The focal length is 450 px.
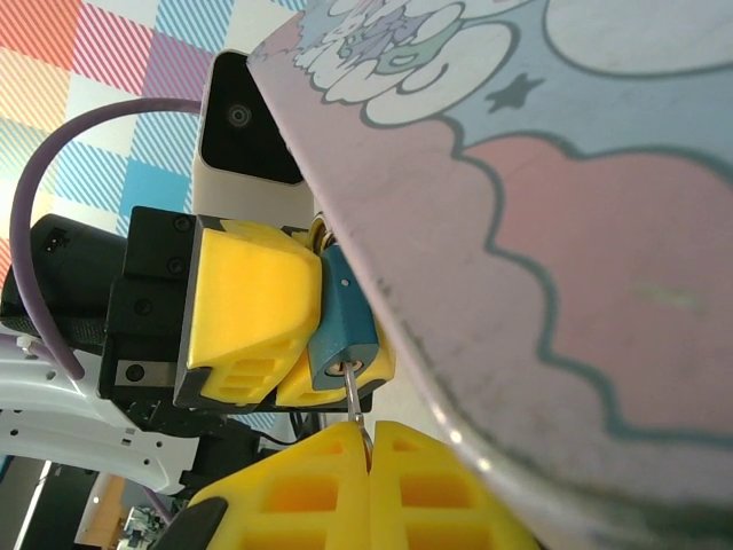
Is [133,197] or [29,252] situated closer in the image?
[29,252]

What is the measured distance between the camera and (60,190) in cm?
63.4

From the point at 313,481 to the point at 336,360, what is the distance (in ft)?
0.096

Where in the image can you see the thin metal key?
(356, 403)

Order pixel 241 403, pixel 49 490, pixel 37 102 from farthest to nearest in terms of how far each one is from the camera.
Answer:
pixel 49 490 > pixel 37 102 > pixel 241 403

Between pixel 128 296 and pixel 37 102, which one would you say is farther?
pixel 37 102

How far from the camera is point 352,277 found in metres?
0.098

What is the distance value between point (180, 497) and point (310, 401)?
1.252 ft

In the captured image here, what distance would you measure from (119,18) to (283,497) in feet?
2.247

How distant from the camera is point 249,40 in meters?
0.602

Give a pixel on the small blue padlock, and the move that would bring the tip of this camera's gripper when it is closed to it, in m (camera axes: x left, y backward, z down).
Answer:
(344,327), offset (0.005, 0.000, -0.025)

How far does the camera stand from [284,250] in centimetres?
10.4

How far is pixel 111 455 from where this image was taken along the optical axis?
40.9 centimetres

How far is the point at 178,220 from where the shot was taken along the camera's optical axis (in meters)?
0.159

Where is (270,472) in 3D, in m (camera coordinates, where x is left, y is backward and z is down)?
(0.014, -0.071, 0.031)

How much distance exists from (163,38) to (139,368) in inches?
22.76

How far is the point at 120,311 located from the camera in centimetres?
15.3

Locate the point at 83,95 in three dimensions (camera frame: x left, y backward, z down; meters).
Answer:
(0.372, -0.596, -0.242)

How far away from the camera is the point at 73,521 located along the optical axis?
0.989 m
